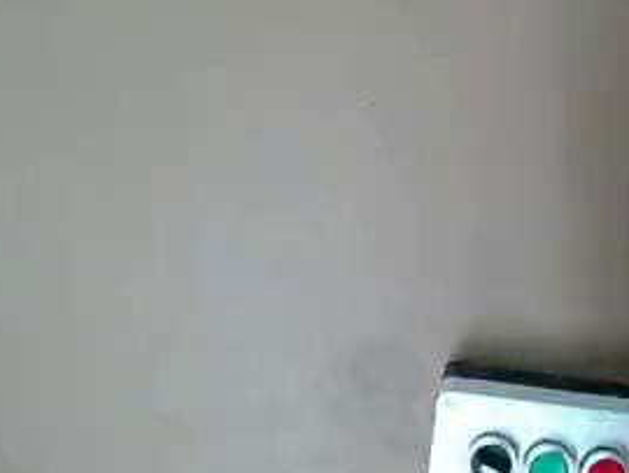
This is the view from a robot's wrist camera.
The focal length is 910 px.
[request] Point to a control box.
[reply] (576, 450)
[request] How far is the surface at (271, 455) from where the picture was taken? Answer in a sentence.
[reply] That's 60.9 cm.
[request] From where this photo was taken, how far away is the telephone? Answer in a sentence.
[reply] I can't spot any telephone.
